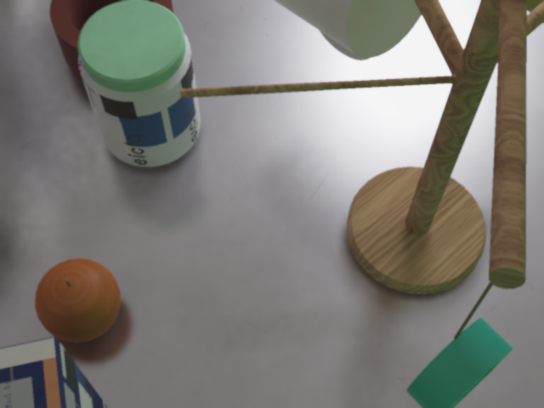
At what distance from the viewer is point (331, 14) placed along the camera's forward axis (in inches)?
20.41

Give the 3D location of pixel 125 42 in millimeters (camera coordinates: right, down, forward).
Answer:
(-109, -120, 580)

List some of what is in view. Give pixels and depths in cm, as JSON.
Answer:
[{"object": "jar", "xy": [139, 82], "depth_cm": 56.5}]

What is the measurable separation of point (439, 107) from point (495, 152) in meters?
0.413

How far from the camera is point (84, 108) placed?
0.697 metres

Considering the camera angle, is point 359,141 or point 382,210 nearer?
point 382,210

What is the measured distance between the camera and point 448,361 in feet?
1.103

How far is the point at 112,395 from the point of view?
1.890ft

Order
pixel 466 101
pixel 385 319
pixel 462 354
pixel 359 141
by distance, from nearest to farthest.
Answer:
1. pixel 462 354
2. pixel 466 101
3. pixel 385 319
4. pixel 359 141

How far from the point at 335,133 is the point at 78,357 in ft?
0.937

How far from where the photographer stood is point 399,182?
646 mm

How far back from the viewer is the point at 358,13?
51.4cm

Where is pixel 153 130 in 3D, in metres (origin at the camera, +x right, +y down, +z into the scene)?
(-0.093, -0.058, 0.615)

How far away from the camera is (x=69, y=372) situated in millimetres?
455

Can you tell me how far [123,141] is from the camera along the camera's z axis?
0.631 metres

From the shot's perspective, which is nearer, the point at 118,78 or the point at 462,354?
the point at 462,354

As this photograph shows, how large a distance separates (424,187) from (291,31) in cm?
25.0

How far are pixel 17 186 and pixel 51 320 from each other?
15.4cm
